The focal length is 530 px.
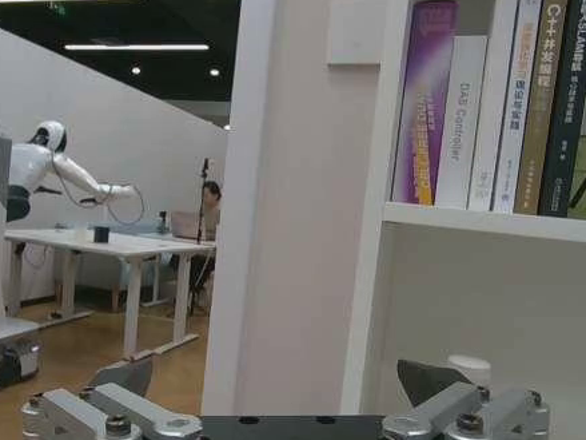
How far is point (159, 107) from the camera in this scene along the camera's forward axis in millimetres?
5838

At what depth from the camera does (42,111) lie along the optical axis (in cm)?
428.2

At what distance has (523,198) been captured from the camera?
1.694 feet

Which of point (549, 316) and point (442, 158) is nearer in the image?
point (442, 158)

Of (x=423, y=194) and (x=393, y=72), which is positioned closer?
(x=393, y=72)

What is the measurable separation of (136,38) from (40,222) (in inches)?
138.67

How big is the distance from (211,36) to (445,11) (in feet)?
21.860

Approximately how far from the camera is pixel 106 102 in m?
5.029

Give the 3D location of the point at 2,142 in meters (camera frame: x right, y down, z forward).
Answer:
(-1.390, -0.372, 2.405)

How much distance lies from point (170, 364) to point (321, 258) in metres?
2.828

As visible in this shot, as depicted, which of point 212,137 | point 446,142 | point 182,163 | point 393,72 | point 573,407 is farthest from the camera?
point 212,137

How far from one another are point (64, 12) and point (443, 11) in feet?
24.656

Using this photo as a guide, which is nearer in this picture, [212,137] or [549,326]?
[549,326]

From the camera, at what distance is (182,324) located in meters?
3.724

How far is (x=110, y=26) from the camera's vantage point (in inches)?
266.64

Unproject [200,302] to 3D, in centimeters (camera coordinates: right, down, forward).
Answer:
(-92.0, 82.3, 511.9)

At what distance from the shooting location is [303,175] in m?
0.774

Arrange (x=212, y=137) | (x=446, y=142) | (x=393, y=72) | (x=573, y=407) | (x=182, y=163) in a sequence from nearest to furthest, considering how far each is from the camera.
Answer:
(x=393, y=72)
(x=446, y=142)
(x=573, y=407)
(x=182, y=163)
(x=212, y=137)

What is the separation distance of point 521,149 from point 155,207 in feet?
18.268

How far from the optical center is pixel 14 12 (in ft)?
22.723

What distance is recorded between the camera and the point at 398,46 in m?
0.493

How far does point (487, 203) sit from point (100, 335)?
3664 millimetres

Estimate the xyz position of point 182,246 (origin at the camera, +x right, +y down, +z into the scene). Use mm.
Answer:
(-799, 192, 3710)
